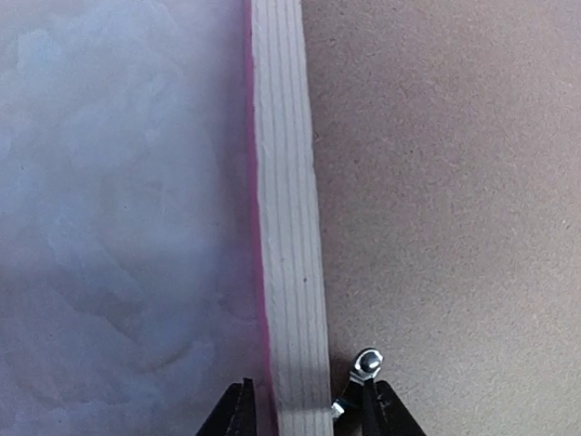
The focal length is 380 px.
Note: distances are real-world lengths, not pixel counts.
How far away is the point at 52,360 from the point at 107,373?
0.018 meters

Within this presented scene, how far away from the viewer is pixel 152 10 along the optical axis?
0.346ft

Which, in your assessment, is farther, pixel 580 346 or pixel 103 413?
pixel 580 346

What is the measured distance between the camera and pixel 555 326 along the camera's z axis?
0.380 ft

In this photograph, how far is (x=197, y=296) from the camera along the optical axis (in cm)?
10.2

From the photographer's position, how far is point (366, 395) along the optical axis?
0.089 meters

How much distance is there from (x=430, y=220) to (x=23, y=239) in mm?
123

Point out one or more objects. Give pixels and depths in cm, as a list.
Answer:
- board (475,166): 11.7 cm

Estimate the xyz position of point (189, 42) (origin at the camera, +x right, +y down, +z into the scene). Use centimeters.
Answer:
(-3.1, -5.4, 10.7)

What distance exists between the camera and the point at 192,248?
0.103 metres

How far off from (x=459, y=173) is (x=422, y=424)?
0.084 metres

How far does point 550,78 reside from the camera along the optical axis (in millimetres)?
129

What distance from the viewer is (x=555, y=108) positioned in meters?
0.127

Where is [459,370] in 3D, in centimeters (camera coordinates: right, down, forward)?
(5.3, 4.9, 10.7)

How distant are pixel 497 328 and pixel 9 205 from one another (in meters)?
0.158

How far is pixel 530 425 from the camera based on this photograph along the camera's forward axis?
107mm
